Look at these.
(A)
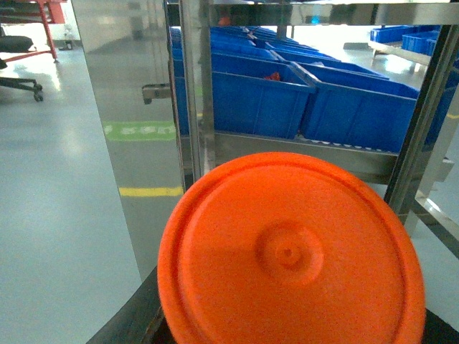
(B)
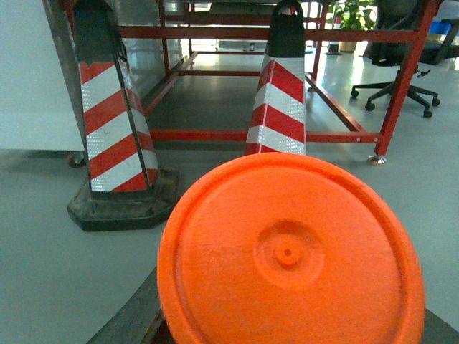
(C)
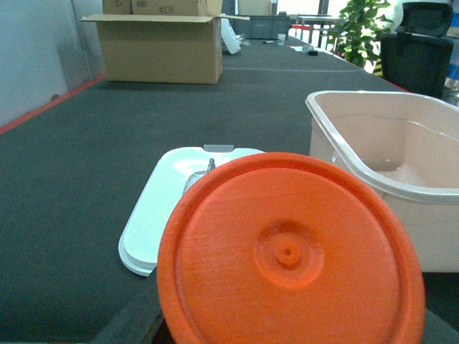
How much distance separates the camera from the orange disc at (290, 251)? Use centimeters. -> 6.5 cm
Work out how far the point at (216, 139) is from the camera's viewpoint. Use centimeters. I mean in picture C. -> 70.7 cm
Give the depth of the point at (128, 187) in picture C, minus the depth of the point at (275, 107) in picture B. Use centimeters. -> -37.8 cm
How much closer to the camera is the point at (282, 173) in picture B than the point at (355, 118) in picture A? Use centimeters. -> 77.4 cm
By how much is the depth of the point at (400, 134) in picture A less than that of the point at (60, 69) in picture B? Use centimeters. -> 16.0 cm
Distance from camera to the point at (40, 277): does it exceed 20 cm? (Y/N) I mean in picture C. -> Y
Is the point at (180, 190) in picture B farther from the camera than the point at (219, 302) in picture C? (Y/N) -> Y
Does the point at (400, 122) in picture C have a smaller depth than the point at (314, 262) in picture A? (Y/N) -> N
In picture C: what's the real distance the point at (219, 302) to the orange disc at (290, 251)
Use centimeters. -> 1.9 cm
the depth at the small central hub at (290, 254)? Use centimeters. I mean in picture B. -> 6.5 cm
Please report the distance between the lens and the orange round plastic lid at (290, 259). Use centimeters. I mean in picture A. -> 6.7 cm
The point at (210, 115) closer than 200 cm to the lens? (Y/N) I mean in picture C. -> Y
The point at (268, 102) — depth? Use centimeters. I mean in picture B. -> 89.2 cm
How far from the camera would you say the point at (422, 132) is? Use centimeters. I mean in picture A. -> 74.5 cm
